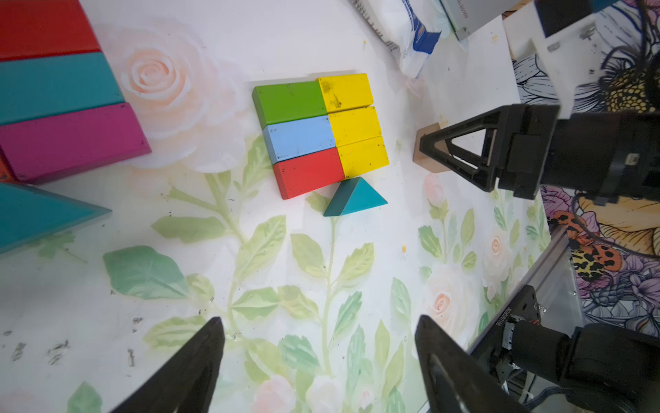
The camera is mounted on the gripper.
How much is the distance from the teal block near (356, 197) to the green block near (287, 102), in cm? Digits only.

9.7

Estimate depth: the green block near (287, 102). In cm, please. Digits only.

19.9

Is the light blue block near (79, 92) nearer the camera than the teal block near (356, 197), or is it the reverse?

light blue block

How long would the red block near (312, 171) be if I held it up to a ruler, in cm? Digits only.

6.2

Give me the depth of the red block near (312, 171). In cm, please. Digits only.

20.5

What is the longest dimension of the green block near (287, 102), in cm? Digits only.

6.2

